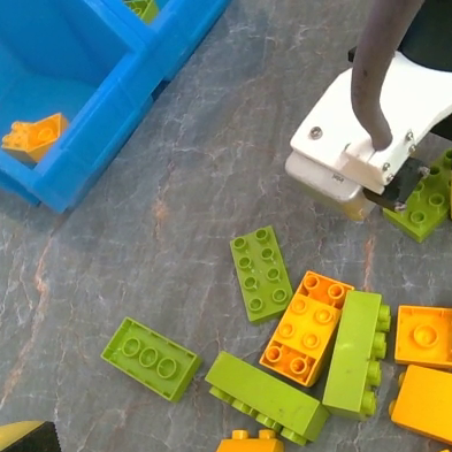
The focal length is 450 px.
Camera distance of the green brick at (146, 355) (cm)?
Answer:
29.4 cm or so.
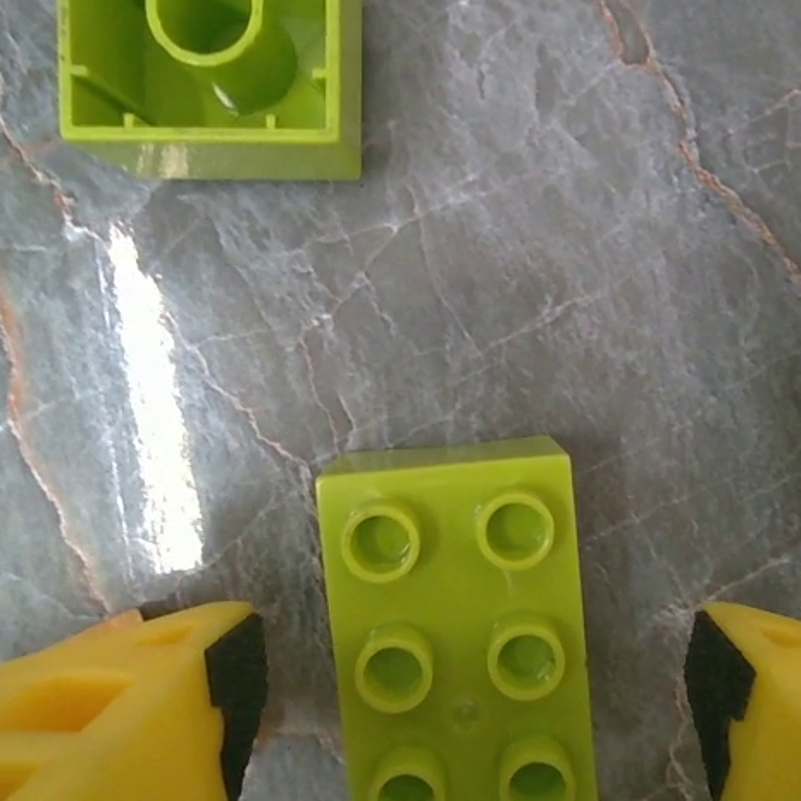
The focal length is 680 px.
Camera distance of the green brick at (450, 543) (cm)?
Answer:
8.2 cm or so.
